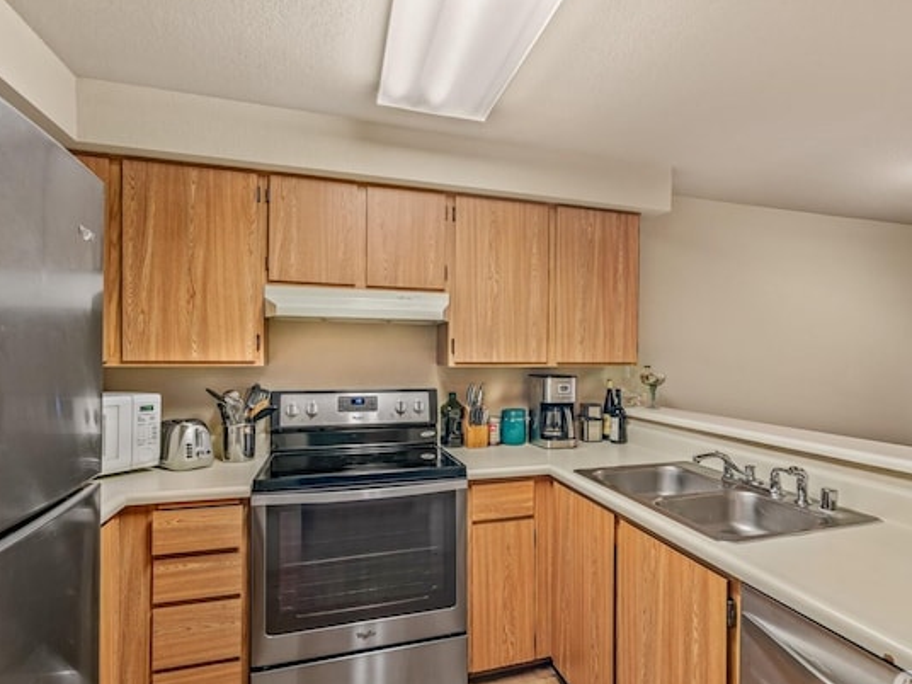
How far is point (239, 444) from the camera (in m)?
2.182
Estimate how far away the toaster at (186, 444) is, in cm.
204.1
